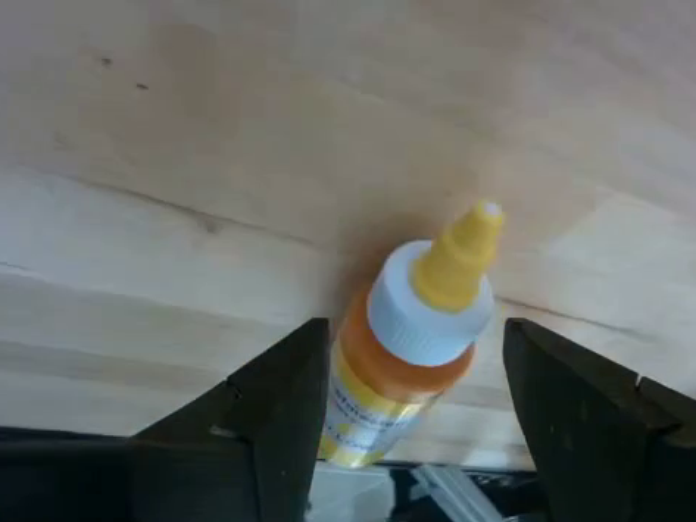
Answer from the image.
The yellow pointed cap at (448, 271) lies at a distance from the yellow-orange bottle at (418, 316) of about 1.2cm.
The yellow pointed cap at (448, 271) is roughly 1.2cm across.
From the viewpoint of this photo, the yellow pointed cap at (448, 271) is 10.2cm away.
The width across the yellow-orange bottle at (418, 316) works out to 3.5cm.
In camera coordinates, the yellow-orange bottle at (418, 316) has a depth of 10.5cm.
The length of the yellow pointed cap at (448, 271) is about 2.5cm.
